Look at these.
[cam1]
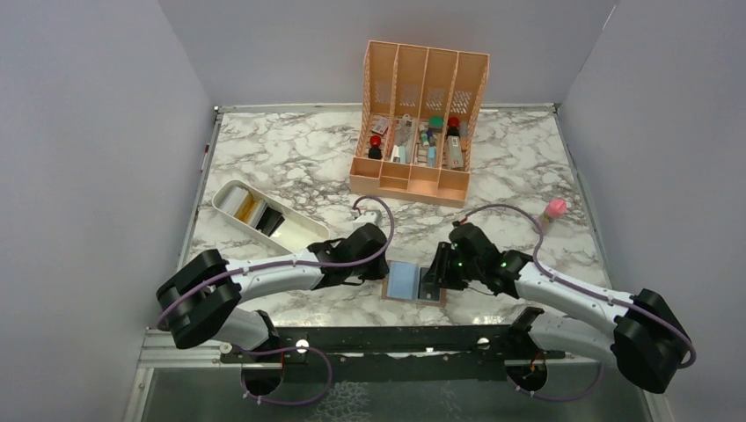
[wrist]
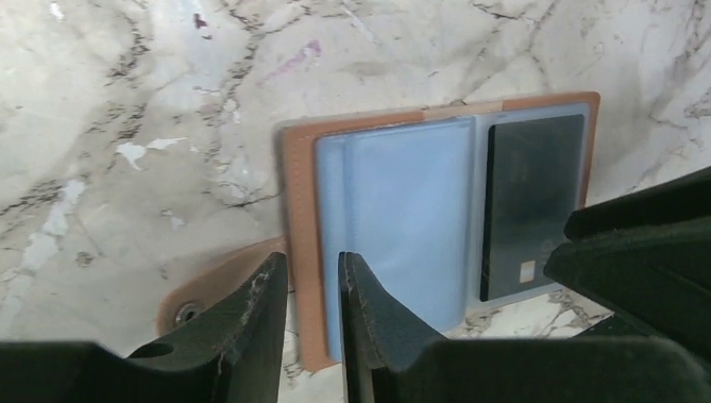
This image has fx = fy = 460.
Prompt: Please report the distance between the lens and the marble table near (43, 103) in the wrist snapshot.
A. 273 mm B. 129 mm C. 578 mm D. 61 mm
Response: B.

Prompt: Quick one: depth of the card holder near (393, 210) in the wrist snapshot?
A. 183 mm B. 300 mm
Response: A.

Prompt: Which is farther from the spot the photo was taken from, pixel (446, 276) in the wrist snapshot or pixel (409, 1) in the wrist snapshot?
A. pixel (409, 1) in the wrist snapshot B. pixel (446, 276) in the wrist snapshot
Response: B.

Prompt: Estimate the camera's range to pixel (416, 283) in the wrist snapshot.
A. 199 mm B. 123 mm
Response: A.

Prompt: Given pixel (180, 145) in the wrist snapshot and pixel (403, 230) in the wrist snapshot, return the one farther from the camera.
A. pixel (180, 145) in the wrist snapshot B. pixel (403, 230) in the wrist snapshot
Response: B.

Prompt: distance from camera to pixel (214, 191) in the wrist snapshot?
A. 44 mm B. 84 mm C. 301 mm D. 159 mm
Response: D.

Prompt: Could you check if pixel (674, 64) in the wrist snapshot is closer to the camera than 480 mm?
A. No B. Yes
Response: B.

